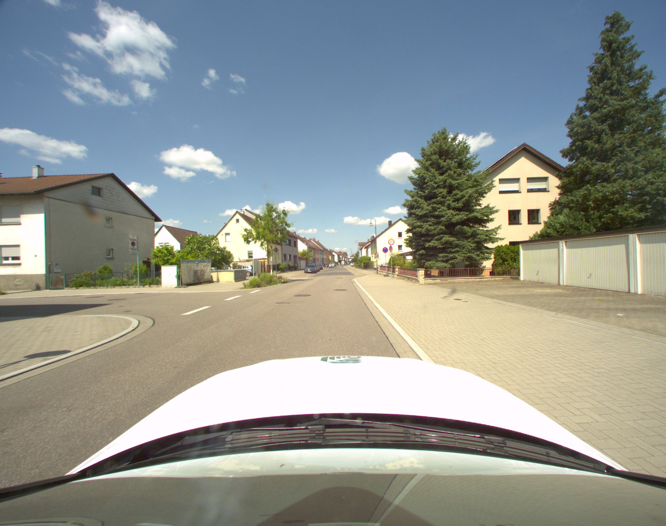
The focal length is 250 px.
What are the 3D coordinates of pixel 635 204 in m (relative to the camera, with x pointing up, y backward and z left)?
(3.22, -14.18, -16.93)

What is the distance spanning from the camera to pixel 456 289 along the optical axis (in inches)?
483

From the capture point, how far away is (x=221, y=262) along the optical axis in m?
24.1

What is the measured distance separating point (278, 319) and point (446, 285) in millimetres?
10683

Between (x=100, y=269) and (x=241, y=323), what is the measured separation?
20.1 m

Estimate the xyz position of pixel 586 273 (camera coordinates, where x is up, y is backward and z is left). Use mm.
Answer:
(-527, -10974, -10957)

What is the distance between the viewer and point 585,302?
25.5 feet

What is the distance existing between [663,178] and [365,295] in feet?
55.1

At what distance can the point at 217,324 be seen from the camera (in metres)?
6.70

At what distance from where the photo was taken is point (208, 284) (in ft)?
67.2

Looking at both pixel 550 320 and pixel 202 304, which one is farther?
pixel 202 304

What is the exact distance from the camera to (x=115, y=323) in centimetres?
714

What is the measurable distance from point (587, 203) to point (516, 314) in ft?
46.1

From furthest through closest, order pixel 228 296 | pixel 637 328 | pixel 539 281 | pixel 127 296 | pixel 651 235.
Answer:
1. pixel 127 296
2. pixel 539 281
3. pixel 228 296
4. pixel 651 235
5. pixel 637 328

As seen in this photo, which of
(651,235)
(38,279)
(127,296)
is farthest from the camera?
(38,279)

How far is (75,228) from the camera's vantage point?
2071cm

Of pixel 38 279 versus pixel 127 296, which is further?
pixel 38 279

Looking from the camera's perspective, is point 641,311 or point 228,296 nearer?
point 641,311

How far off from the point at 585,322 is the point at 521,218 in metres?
20.3

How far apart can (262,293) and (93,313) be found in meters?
6.48

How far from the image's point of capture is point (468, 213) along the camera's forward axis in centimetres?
1583

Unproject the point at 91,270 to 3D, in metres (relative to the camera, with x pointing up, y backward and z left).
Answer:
(-0.74, -21.79, 21.56)

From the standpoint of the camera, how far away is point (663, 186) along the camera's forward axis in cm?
1281
